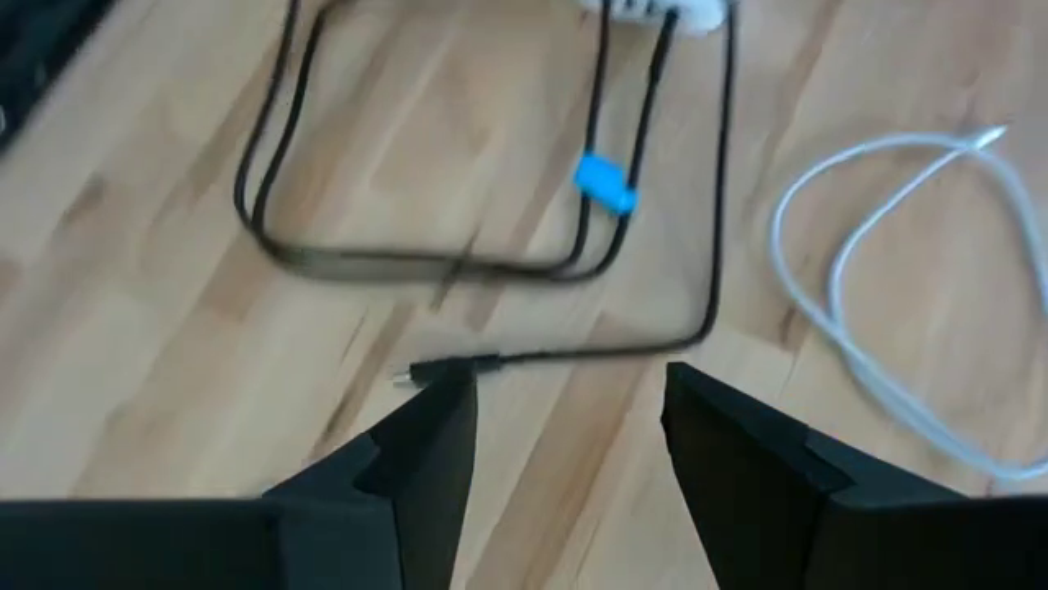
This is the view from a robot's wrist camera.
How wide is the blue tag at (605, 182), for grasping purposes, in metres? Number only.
0.018
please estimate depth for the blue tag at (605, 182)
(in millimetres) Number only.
241
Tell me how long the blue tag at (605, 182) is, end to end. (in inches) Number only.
1.3
